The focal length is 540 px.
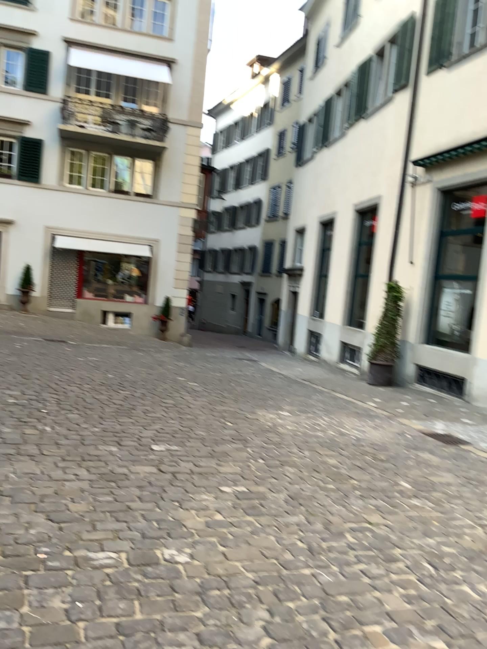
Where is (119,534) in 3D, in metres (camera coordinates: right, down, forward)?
(-0.63, 1.11, 2.76)

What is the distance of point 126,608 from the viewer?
2.16m

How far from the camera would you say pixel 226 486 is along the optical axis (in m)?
3.69

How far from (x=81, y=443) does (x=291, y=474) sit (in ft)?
5.45

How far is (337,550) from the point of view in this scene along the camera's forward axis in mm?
2920

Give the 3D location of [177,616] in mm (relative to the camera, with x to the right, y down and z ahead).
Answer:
(-260, 1193, 2160)

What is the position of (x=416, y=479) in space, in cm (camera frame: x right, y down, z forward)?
(142, 133, 444)

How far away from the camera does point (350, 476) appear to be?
4293 mm

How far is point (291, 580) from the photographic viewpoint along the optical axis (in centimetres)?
254

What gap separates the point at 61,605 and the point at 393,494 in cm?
261

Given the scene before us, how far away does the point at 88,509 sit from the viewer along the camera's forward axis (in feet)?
9.92

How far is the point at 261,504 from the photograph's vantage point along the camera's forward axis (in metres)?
3.44

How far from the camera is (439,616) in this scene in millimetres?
2400

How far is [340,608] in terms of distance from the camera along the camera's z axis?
7.74 feet

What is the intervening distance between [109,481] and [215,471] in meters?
0.83
